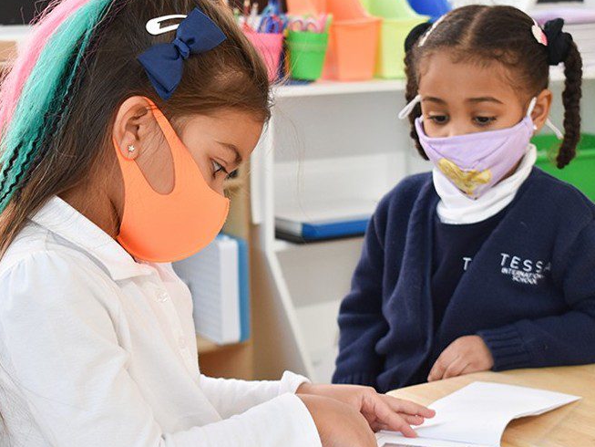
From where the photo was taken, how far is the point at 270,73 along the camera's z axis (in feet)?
3.90

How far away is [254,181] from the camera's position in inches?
101

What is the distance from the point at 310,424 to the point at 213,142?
0.31 metres

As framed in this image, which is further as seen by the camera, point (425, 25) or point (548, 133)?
point (548, 133)

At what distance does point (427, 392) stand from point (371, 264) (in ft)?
1.30

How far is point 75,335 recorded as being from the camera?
0.96 metres

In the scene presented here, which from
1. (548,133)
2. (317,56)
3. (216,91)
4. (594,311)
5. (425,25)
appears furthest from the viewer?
(548,133)

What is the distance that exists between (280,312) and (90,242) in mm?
1600

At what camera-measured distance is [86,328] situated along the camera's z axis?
0.97 m

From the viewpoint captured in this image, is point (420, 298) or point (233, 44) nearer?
point (233, 44)

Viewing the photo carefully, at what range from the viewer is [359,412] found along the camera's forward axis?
1.12 metres

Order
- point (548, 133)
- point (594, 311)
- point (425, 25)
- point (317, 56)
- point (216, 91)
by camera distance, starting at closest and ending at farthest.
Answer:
1. point (216, 91)
2. point (594, 311)
3. point (425, 25)
4. point (317, 56)
5. point (548, 133)

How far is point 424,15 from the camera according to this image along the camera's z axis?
2880 mm

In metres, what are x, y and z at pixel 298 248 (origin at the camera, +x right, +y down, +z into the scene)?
(0.00, 0.07, 2.97)

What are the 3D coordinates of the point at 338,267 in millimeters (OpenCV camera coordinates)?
(123, 133, 3125)

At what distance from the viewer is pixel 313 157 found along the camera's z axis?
9.87 feet

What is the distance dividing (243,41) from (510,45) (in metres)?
0.67

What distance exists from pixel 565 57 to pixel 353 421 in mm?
917

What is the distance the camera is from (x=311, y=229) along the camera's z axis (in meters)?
2.59

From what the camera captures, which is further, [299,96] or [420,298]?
[299,96]

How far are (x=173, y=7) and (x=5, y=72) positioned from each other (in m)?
0.26

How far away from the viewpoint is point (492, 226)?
1629 millimetres

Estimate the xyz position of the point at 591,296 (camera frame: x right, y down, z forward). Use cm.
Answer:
(43, 11, 152)
